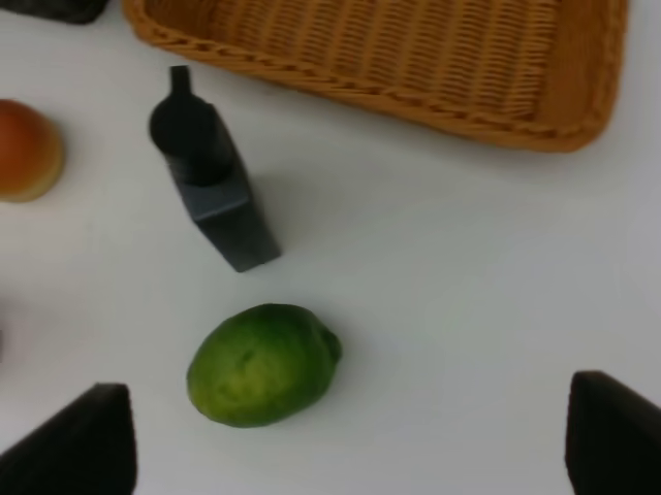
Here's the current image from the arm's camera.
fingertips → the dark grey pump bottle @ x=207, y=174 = 19 centimeters
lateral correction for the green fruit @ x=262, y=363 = left
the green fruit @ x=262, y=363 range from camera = 32 centimeters
